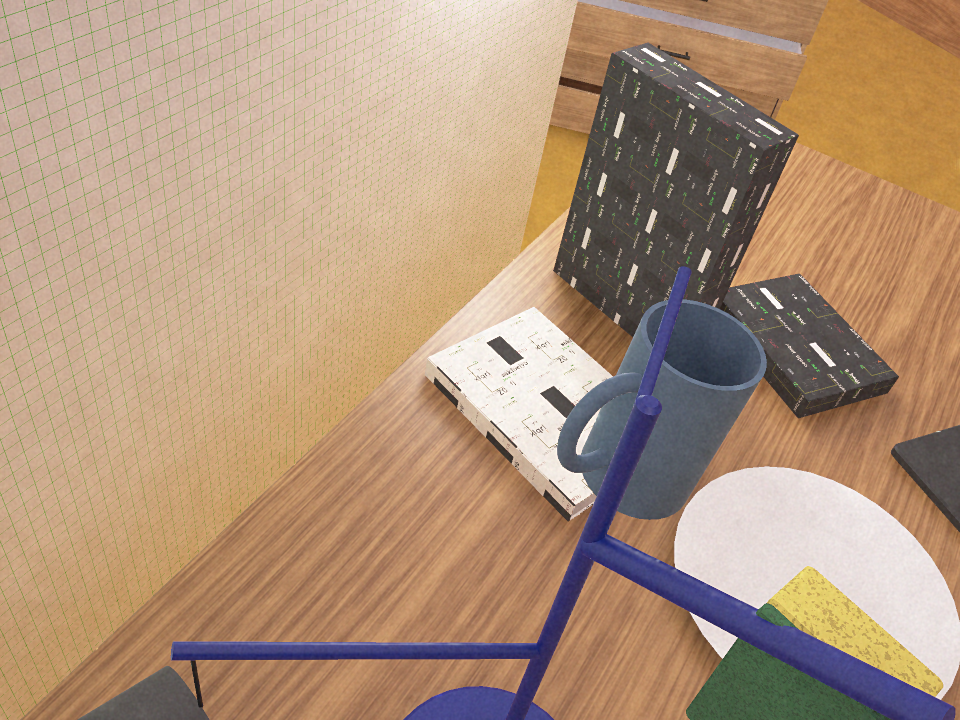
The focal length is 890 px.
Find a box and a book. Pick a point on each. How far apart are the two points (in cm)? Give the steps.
Box: at (808, 346), depth ~ 97.9 cm
Book: at (524, 398), depth ~ 86.6 cm
Difference across the image ~ 32.1 cm
Depth difference = 97.9 - 86.6 = 11.3 cm
Distance = sqrt(difference across the image**2 + depth difference**2) = sqrt(32.1**2 + 11.3**2) = 34.0 cm
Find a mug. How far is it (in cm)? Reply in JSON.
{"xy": [683, 400], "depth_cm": 43.3}
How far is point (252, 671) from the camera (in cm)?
66.6
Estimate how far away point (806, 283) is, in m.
1.059
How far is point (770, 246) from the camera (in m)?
1.152
